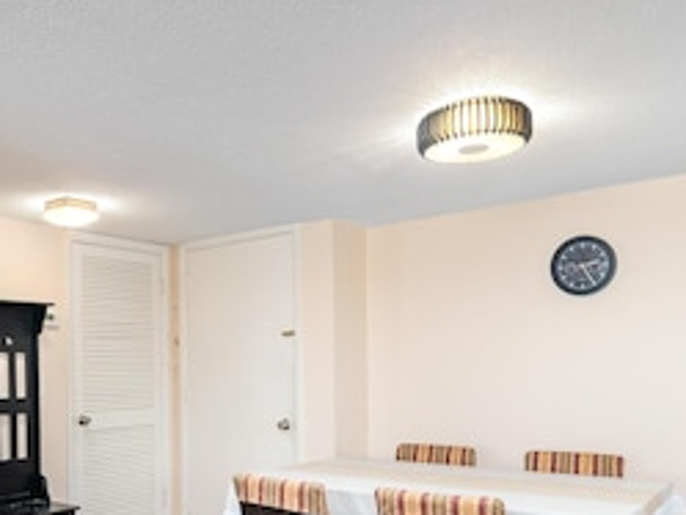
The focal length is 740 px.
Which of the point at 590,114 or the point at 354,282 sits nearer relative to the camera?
the point at 590,114

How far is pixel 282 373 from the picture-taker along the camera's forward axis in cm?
490

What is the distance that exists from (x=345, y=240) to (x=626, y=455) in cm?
206

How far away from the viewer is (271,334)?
498cm

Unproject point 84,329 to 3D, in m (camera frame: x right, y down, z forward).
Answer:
(-1.76, 0.49, 4.79)

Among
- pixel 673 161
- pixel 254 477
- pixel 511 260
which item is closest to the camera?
pixel 254 477

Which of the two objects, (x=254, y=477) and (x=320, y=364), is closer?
(x=254, y=477)

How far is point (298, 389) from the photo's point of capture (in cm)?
477

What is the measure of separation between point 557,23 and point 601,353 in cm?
233

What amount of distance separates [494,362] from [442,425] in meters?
0.51

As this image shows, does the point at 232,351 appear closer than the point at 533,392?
No

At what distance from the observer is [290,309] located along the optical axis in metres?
4.92

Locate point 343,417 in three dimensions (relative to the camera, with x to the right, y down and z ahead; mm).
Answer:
(-19, 1032, 4673)

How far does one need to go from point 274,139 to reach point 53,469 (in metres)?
2.69

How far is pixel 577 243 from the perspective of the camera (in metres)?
4.33

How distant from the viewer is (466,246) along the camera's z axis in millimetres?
4708

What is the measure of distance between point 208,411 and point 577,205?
2.74m

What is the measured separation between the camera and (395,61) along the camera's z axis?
98.6 inches

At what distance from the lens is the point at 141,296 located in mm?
5261

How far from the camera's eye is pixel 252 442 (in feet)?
16.3

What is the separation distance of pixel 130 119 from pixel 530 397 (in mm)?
2732

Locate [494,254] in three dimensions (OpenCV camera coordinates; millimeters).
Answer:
(842, 23, 4595)

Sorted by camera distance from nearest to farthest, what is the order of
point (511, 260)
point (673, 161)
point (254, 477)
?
point (254, 477) < point (673, 161) < point (511, 260)
